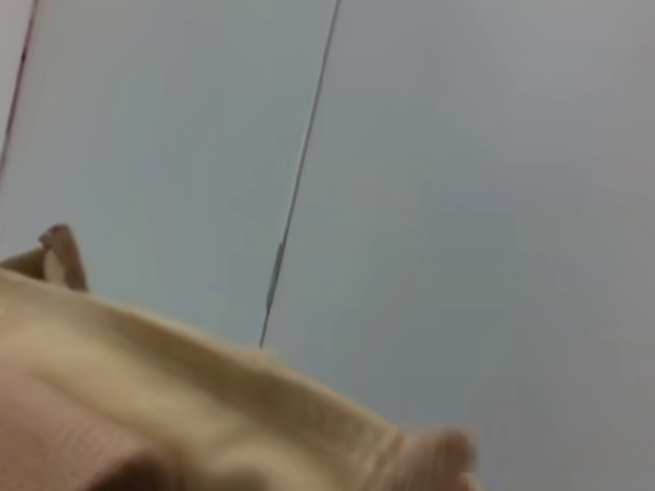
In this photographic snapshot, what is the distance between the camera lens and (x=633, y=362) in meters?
0.531

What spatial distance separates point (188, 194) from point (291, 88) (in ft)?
0.460

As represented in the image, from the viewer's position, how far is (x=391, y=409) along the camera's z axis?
634mm

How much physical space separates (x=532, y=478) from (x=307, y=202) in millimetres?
259

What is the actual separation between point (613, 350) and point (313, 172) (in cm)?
26.2

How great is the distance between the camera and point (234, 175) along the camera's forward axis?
753 mm

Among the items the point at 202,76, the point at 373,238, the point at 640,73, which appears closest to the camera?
the point at 640,73

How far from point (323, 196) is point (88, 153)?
1.013ft

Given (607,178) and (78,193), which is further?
(78,193)

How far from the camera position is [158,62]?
32.61 inches

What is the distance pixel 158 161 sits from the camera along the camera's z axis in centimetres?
81.8

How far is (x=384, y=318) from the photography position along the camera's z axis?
641 millimetres

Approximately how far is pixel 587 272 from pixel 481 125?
12.0cm

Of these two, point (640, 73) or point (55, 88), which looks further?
point (55, 88)

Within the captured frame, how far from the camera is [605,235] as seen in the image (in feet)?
1.783

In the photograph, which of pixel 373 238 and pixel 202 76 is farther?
pixel 202 76

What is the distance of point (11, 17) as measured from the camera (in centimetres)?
94.3

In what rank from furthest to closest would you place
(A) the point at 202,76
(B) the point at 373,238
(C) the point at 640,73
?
(A) the point at 202,76, (B) the point at 373,238, (C) the point at 640,73

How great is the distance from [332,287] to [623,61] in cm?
25.5

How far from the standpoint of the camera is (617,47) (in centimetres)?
54.5

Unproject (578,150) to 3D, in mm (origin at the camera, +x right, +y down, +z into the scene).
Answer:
(152, -57, 557)

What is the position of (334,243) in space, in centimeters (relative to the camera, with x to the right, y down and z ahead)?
(0.5, -0.2, 67.3)

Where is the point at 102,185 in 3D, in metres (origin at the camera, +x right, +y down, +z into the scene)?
(-0.212, -0.056, 0.868)
